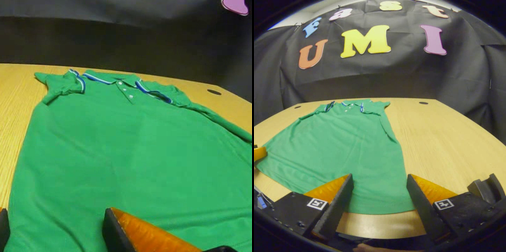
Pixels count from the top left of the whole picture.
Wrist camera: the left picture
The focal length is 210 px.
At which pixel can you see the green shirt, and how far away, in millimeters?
(141, 165), 218 millimeters

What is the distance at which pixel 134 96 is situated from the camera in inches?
16.71

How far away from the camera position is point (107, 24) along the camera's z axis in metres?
0.550

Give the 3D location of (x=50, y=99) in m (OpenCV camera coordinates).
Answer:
(-0.121, -0.049, 0.309)

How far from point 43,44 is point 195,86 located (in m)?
0.513

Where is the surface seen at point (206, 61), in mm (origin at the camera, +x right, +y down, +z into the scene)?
(326, -267, 705)

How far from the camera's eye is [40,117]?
25.7cm

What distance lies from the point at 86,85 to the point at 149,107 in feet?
0.500

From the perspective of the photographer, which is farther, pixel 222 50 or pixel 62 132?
pixel 222 50

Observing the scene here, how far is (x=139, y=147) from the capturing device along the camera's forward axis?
24.8 centimetres

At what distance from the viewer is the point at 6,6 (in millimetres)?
429

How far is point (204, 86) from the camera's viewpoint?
0.685 m

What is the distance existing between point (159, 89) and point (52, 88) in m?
0.279

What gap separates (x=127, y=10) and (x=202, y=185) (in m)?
0.584

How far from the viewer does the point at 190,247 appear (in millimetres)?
93

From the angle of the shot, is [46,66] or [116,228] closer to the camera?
[116,228]

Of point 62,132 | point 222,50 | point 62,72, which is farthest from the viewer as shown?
point 222,50

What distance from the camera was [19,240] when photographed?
0.104 meters
